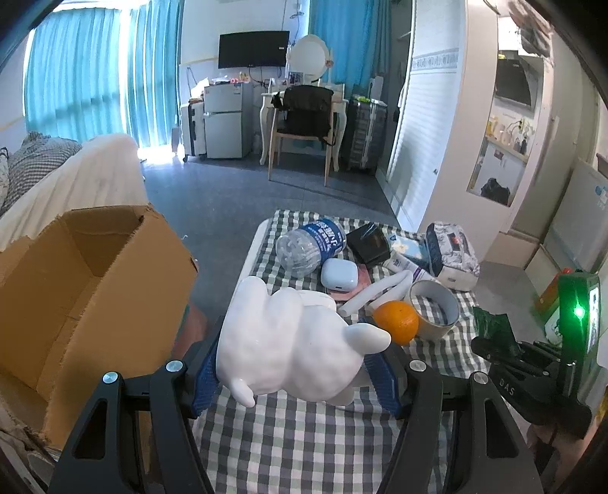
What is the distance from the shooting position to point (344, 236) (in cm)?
34.1

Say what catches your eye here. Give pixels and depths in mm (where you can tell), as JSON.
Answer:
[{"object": "open cardboard box", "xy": [87, 274]}, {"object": "white rabbit figurine", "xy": [293, 342], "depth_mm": 85}]

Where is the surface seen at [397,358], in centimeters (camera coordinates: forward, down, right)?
(7.8, 3.8, 3.9)

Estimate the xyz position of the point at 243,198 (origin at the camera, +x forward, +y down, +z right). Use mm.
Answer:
(1589, -435, -367)

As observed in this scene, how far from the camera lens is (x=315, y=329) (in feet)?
0.28

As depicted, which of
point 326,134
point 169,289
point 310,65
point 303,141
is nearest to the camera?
point 169,289

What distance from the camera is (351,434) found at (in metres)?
0.17

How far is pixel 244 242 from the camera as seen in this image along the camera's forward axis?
4.047ft

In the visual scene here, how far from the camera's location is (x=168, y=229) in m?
0.25

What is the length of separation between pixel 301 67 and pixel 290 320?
8.280ft

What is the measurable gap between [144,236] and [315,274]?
232 mm

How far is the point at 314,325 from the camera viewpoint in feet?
0.29

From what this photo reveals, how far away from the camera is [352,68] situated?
67.26 inches

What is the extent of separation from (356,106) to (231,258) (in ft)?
5.61

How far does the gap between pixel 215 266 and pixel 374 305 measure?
3.069 feet

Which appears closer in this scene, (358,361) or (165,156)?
(358,361)

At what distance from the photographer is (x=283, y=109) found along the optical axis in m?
1.38

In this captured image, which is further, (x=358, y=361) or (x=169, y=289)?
(x=169, y=289)
